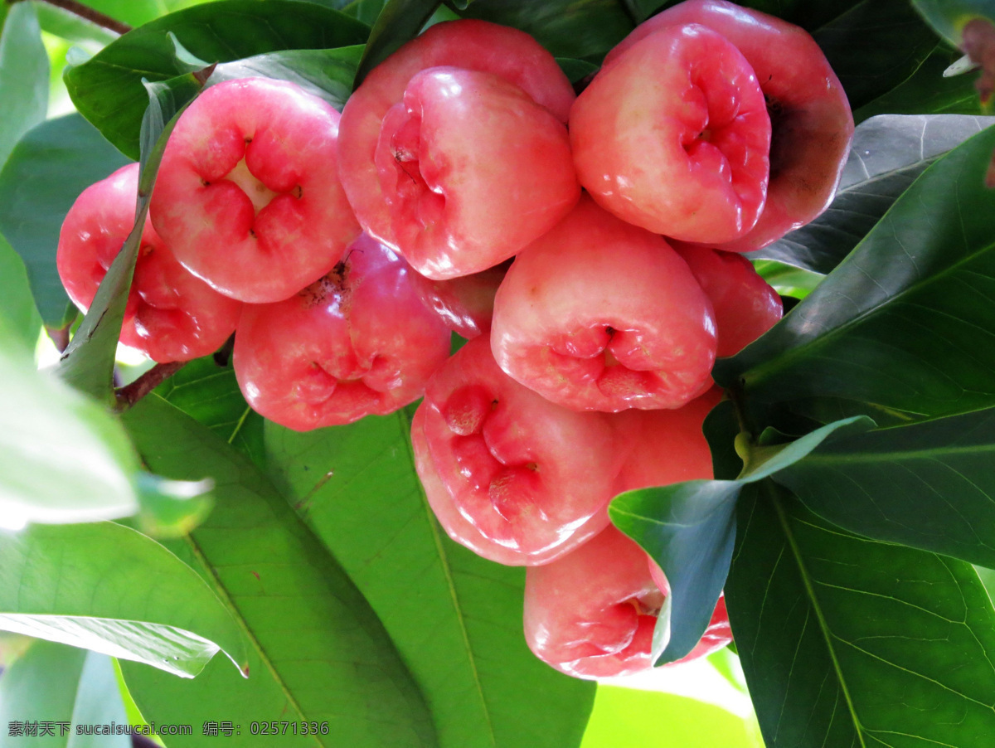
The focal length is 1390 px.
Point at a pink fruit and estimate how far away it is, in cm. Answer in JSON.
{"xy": [397, 78], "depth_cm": 29.1}
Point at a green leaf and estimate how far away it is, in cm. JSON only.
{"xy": [701, 535], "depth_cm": 27.7}
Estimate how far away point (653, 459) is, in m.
0.310
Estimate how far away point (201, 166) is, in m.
0.309
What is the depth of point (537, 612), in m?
0.341
